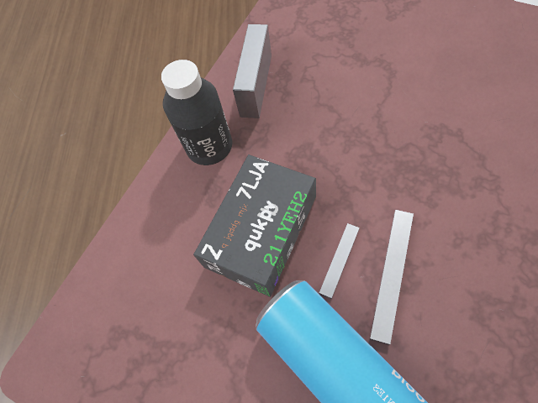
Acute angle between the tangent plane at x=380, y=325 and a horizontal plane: 0 deg
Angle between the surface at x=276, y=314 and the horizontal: 21 deg
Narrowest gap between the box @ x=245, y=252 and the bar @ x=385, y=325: 7.2 centimeters
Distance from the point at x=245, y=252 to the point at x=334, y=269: 8.0 centimeters
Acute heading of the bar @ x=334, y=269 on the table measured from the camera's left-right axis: 65 deg
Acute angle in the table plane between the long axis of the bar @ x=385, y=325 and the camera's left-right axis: 73 deg
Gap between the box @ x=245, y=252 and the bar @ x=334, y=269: 3.6 centimeters
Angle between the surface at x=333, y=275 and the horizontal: 0 deg
